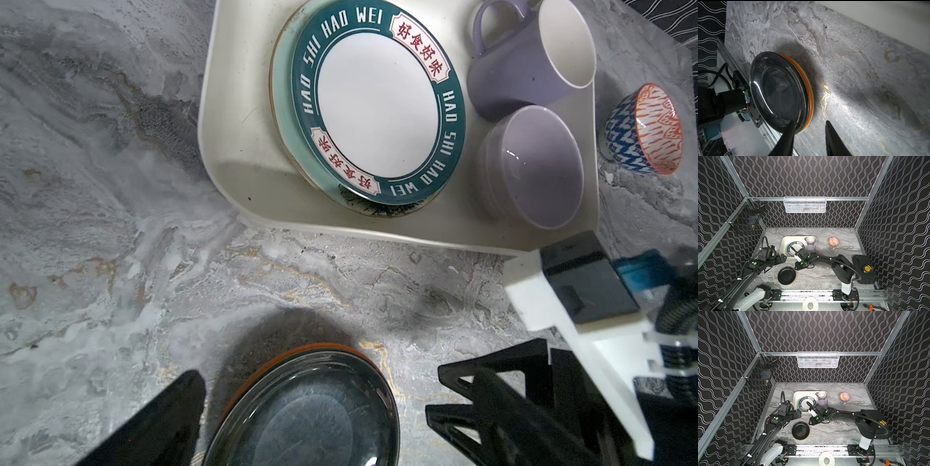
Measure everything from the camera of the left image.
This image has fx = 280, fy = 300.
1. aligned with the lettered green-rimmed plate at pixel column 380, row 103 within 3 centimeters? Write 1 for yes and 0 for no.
0
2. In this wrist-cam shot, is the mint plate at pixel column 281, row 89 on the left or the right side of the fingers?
left
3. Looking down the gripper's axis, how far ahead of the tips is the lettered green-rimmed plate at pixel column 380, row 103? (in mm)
235
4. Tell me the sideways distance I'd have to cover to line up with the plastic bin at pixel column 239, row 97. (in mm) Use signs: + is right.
-81
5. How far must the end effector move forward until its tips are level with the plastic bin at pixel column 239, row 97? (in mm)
197
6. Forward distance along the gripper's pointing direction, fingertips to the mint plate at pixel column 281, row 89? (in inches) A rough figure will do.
7
